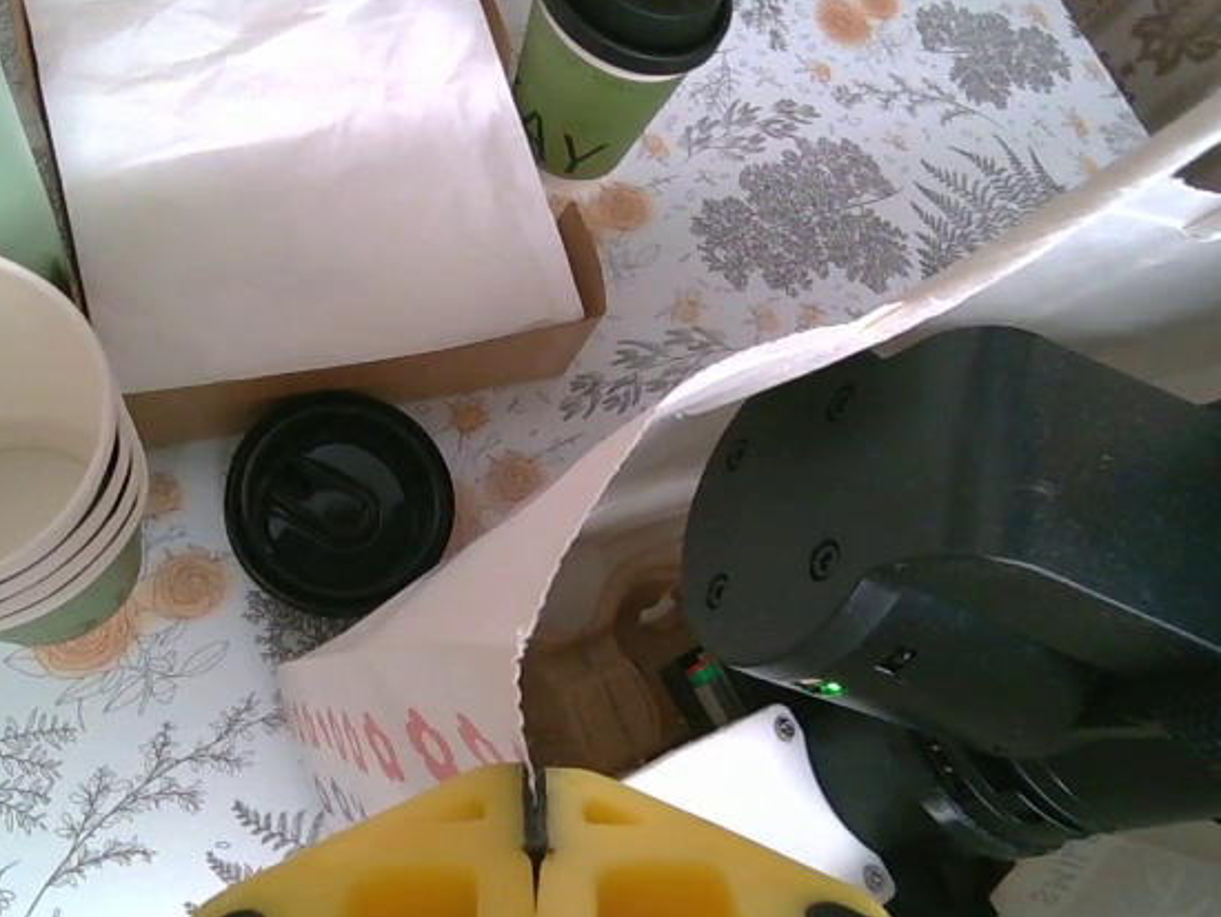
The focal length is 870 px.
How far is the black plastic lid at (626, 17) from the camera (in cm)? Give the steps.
Physical size ≈ 7.7 cm
Endpoints: (553, 17), (729, 17)
Size in the image = 729 - 553 = 176 px
Distance = focal length * physical size / size in the image = 870 * 7.7 / 176 = 38.1 cm
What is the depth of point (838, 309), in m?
0.487
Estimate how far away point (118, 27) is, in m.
0.364
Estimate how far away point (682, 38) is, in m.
0.356
